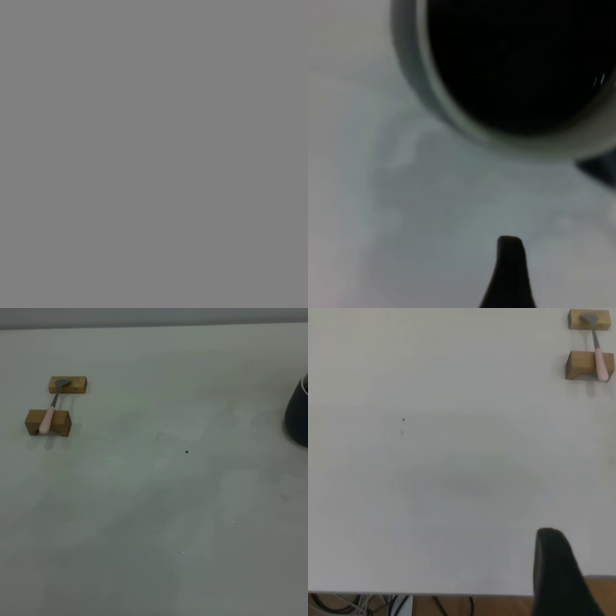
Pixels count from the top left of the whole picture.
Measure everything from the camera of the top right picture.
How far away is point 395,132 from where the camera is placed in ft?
0.747

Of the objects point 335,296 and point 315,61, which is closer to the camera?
point 315,61

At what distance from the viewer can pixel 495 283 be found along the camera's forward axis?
0.312ft

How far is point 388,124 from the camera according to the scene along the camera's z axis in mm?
226

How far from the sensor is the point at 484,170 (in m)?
0.243

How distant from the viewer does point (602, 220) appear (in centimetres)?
26.8

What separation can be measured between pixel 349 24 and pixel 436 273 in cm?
16.1

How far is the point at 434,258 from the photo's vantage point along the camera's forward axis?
254mm

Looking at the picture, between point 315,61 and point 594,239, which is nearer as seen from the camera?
point 315,61

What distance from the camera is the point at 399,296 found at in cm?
25.7

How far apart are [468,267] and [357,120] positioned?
0.120 metres

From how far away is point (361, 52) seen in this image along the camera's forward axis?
0.213 m

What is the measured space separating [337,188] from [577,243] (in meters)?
0.163

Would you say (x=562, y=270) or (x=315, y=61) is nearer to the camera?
(x=315, y=61)

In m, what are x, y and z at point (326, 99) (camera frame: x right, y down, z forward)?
(-0.075, -0.030, 0.216)

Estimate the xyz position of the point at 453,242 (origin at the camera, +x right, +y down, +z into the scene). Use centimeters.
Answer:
(-0.5, 5.8, 25.3)

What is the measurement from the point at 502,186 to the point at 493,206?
1.4 centimetres
